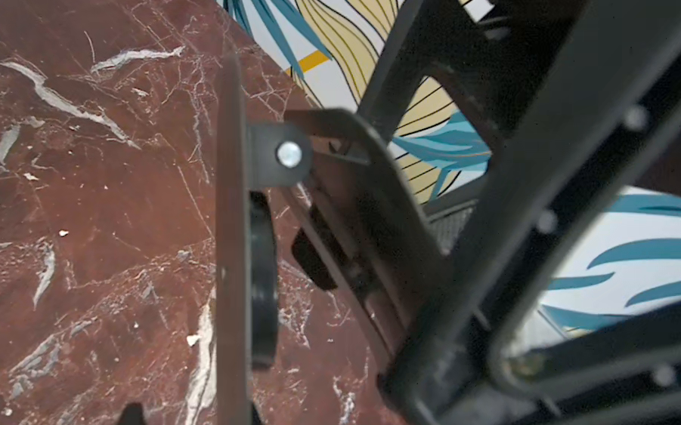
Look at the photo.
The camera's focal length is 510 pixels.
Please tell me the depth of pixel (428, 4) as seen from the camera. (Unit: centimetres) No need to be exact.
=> 14 cm.
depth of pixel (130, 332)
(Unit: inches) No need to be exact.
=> 11 in.
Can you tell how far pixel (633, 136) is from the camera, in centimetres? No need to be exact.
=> 7 cm.
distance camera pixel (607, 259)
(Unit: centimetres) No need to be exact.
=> 68 cm.
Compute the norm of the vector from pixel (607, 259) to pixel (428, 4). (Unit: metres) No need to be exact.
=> 0.60 m.
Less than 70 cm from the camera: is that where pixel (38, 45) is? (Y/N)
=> Y.
